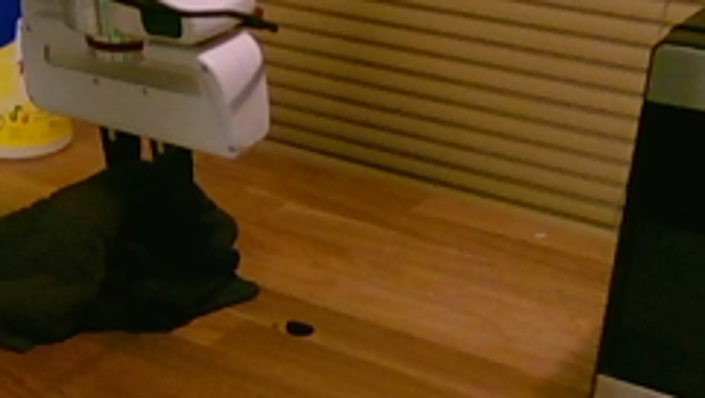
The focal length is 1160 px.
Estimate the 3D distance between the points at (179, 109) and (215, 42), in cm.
5.6
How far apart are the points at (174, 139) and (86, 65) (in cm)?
8.5
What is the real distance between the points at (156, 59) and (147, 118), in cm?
4.6
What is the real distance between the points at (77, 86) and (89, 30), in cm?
7.6
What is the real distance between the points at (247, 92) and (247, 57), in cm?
2.1
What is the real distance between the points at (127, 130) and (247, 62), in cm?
11.4
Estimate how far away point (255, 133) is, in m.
0.74
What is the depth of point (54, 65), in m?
0.81
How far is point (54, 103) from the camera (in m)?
0.83
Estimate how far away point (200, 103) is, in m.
0.74
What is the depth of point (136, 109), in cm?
77.9
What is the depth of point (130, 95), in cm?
77.6
